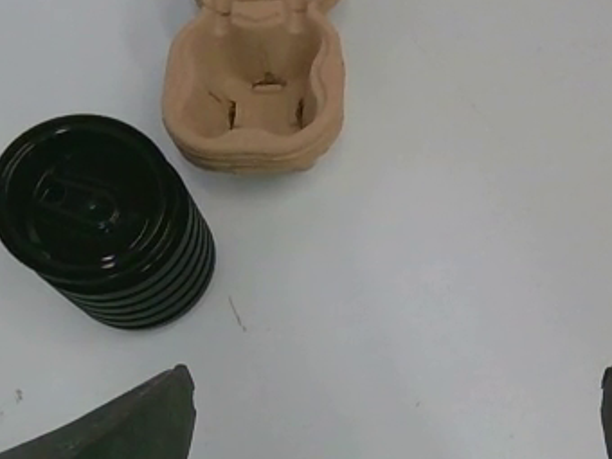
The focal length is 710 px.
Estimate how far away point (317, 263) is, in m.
0.438
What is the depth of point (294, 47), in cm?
44.1
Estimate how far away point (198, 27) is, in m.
0.429
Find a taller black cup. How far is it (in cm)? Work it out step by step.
Pixel: (90, 206)
Endpoints: (15, 142), (200, 296)
Apparent size = sqrt((200 - 15)**2 + (296 - 142)**2) = 241 px
Physical size ~ 12.5 cm
Distance from the camera = focal length * physical size / apparent size = 710 * 12.5 / 241 = 36.8 cm
